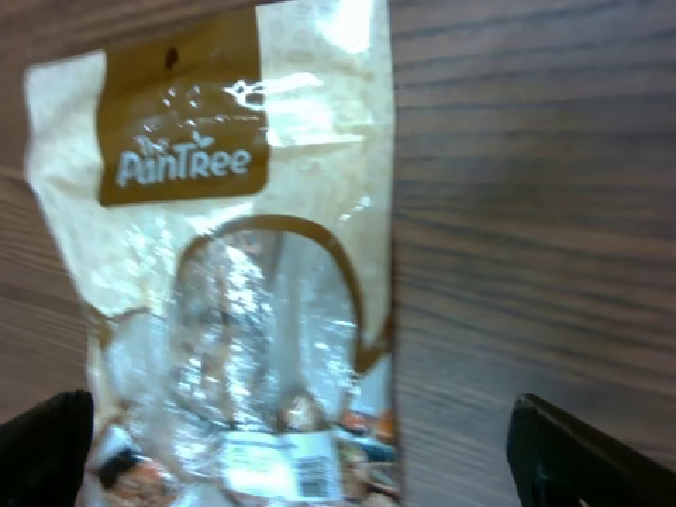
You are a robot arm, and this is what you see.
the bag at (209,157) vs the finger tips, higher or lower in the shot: Higher.
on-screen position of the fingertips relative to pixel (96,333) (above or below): Below.
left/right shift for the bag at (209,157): 3.4 centimetres to the left.
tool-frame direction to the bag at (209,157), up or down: Up.
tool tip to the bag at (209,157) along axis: 10.0 centimetres.
